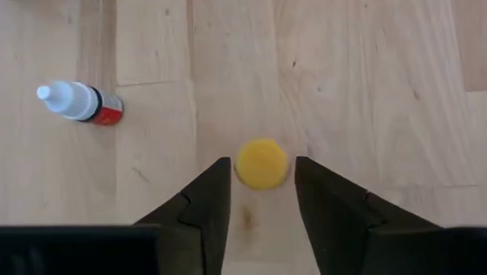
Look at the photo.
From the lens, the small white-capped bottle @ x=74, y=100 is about 12.8 centimeters away.
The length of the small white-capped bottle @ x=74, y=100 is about 4.5 centimeters.
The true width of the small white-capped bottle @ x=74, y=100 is 1.7 centimeters.
